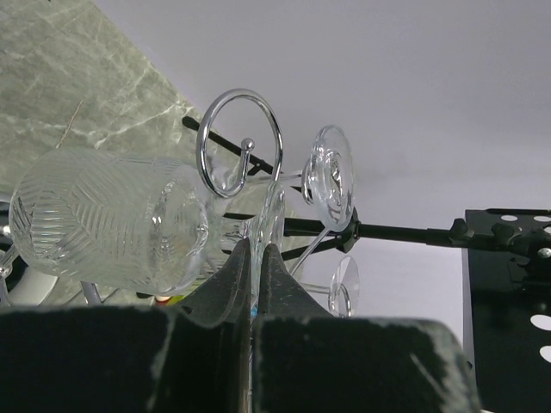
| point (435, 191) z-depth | 71.9 centimetres |
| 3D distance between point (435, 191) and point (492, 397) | 52.3 centimetres |
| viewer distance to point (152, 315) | 3.4 centimetres |
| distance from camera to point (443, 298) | 93.2 centimetres |
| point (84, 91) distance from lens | 41.4 centimetres |
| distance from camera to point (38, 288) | 36.2 centimetres |
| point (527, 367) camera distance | 28.0 centimetres |
